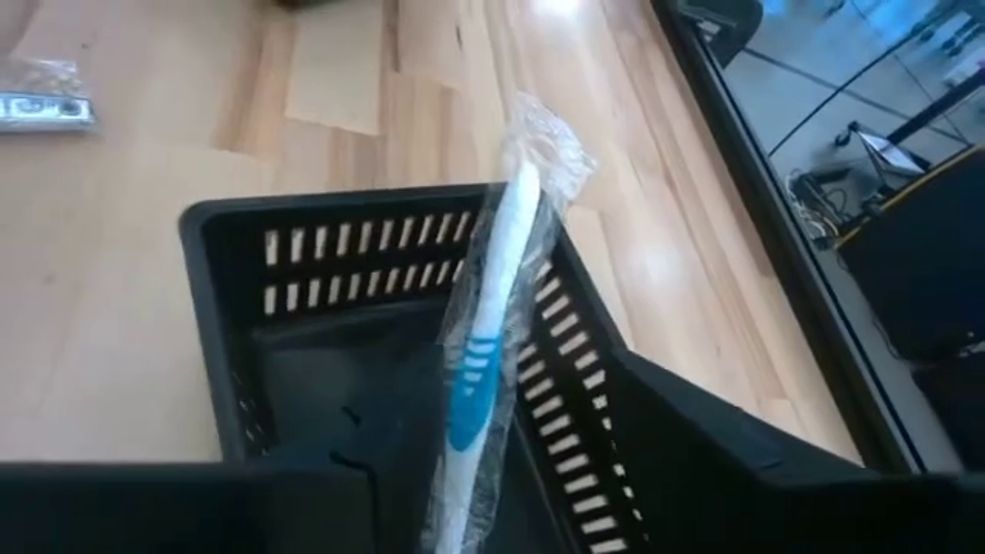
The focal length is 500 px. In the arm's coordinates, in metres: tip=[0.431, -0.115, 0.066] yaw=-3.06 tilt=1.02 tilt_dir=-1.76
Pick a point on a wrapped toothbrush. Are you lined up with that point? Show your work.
Wrapped toothbrush: pixel (460, 416)
Going straight down, the gripper lands at: (471, 418)
Offset right in the image ≈ -0.002 m
Offset up in the image ≈ 0.001 m
Image right, in the arm's axes = (cos(yaw), sin(yaw)) = (cos(-3.06), sin(-3.06)) = (-0.997, -0.082)
Image up, in the arm's axes = (-sin(yaw), cos(yaw)) = (0.082, -0.997)
Move = offset right × image right + offset up × image up = -0.002 × (-0.997, -0.082) + 0.001 × (0.082, -0.997) = (0.002, -0.001) m
New position = tip + move = (0.431, -0.115) + (0.002, -0.001) = (0.433, -0.116) m
Length of the move = √(0.002² + (-0.001)²) = 0.002 m
Lined up (within 0.02 m)? 0.002 < 0.02, so yes
